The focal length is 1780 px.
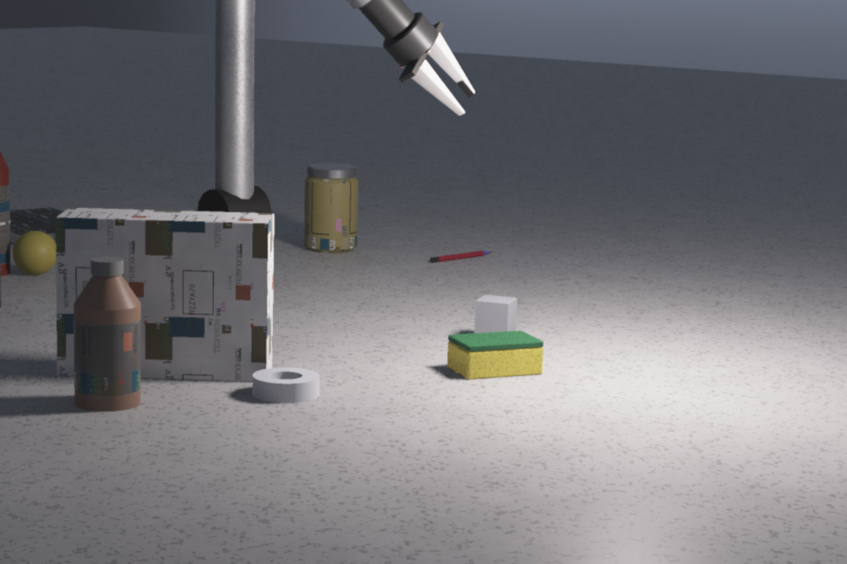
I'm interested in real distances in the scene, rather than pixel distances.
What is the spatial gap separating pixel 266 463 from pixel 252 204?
0.776 metres

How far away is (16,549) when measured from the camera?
4.174ft

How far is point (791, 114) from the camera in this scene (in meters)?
4.864

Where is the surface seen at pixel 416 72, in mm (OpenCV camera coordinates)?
(-7, -221, 1880)

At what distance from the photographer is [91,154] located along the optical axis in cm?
353.2

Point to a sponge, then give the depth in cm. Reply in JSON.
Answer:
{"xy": [495, 354], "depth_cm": 180.9}

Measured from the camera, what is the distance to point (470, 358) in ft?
5.902

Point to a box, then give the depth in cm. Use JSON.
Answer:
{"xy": [177, 286], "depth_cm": 175.1}

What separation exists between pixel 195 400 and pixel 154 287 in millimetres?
131

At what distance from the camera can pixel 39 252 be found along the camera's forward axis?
2.255 m

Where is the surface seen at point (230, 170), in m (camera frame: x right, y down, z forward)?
(-0.239, -0.138, 2.210)

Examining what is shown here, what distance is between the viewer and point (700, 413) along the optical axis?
1699 millimetres

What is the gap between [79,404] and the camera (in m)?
1.652

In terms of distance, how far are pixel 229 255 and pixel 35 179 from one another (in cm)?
150.8

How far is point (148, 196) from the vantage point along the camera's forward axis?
2989 mm

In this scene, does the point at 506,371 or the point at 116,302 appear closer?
the point at 116,302

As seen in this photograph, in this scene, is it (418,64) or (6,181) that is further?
(6,181)

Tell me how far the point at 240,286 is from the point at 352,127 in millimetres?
2466

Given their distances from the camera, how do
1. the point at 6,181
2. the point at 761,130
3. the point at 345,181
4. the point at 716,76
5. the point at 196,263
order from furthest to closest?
the point at 716,76 > the point at 761,130 > the point at 345,181 > the point at 6,181 > the point at 196,263
